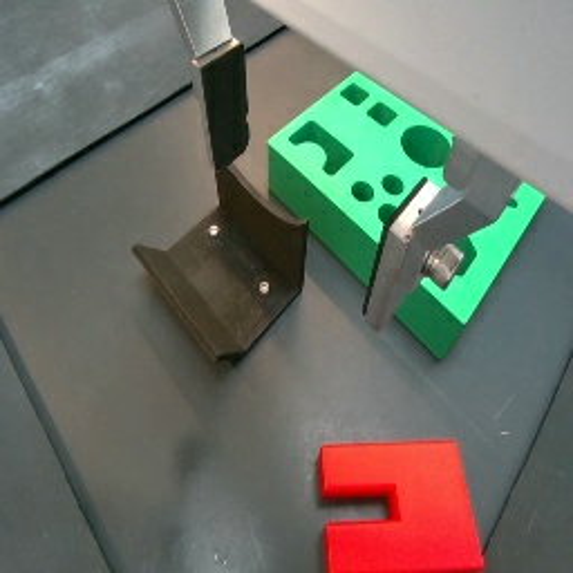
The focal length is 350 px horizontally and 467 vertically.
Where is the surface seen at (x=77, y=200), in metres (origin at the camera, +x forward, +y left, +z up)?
(0.391, 0.229, 0.073)

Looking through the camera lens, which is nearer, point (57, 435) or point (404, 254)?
point (404, 254)

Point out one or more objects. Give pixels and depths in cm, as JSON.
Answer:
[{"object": "green board", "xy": [359, 146], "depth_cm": 36.3}]

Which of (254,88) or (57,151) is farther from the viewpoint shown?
(254,88)

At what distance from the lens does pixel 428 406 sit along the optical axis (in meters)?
0.294

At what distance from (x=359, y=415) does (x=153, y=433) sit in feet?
0.554

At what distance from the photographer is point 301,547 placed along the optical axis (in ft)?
0.811

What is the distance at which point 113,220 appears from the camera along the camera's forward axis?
380mm

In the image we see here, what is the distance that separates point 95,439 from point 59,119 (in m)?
0.293

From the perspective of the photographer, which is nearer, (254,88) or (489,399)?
(489,399)

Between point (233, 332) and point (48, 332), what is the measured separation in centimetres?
17.2

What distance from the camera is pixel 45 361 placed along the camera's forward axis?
0.306 meters

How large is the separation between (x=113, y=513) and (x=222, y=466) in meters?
0.083

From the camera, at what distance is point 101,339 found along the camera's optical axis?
1.041 feet

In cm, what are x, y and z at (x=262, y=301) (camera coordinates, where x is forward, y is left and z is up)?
(32.9, 1.6, -1.0)

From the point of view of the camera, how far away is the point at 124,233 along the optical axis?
371 mm

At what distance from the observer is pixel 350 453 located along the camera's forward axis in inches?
9.95

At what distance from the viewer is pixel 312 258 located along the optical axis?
1.182 ft
